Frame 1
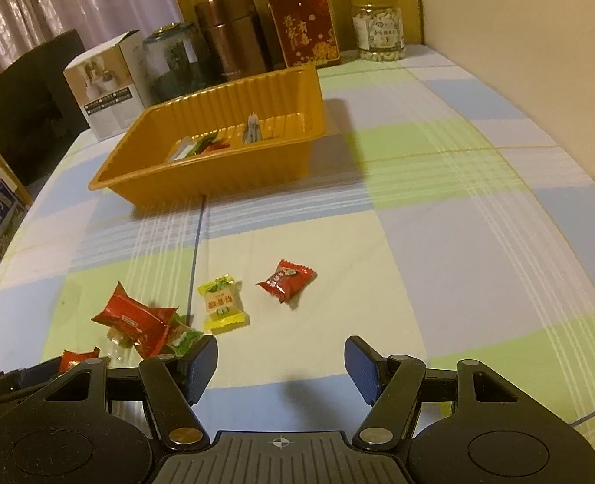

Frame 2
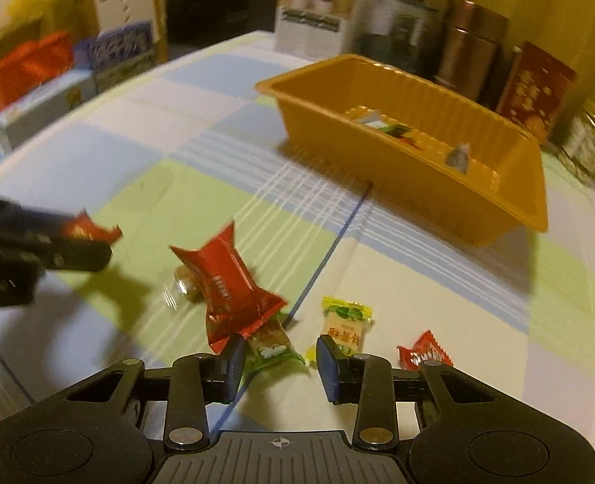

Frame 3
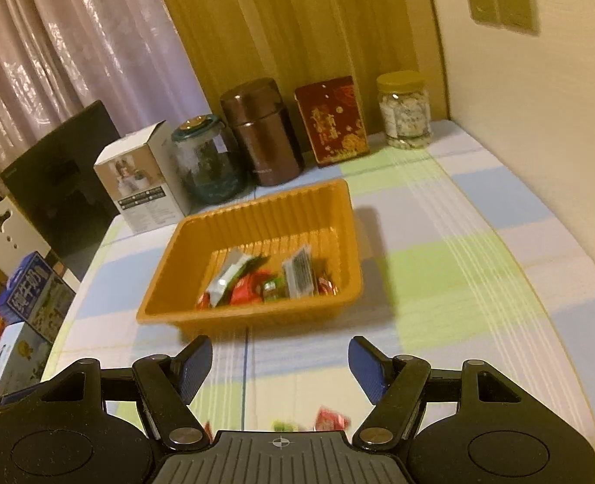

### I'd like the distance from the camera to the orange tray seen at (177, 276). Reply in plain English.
The distance between the camera and the orange tray seen at (177, 276) comes out to 44.5 centimeters.

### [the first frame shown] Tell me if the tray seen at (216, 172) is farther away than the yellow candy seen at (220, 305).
Yes

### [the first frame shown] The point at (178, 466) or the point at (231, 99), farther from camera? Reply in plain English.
Looking at the point at (178, 466) and the point at (231, 99), the one further back is the point at (231, 99).

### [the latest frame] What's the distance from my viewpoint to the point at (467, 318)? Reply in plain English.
The point at (467, 318) lies at roughly 31.1 centimeters from the camera.

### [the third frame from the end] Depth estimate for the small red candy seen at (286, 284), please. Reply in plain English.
From the lens, the small red candy seen at (286, 284) is about 23.9 centimeters away.

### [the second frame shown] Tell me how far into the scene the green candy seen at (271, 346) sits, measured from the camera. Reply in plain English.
The green candy seen at (271, 346) has a depth from the camera of 16.2 centimeters.

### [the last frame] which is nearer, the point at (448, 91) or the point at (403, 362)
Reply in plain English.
For the point at (448, 91) versus the point at (403, 362), closer to the camera is the point at (403, 362).

